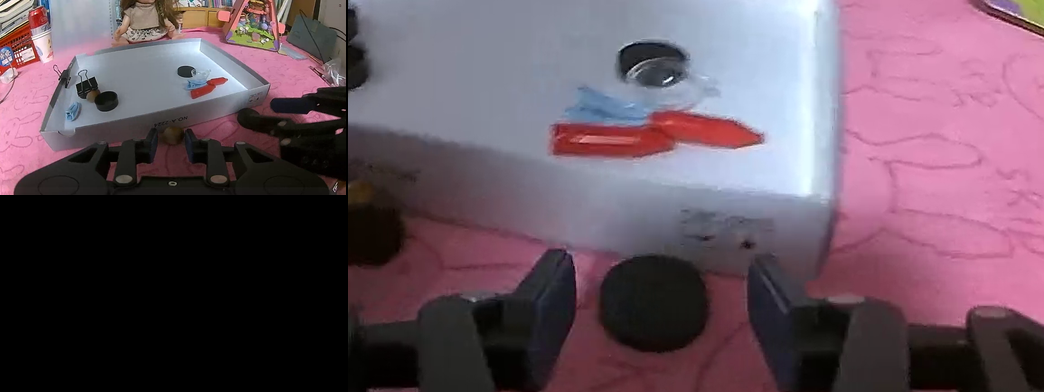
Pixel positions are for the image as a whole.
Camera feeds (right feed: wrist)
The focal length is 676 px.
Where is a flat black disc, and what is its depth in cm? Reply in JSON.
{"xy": [651, 304], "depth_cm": 19.1}
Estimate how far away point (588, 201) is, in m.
0.204
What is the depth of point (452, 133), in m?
0.266
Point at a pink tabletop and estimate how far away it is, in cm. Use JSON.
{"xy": [1038, 235], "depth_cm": 22.8}
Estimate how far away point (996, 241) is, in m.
0.224
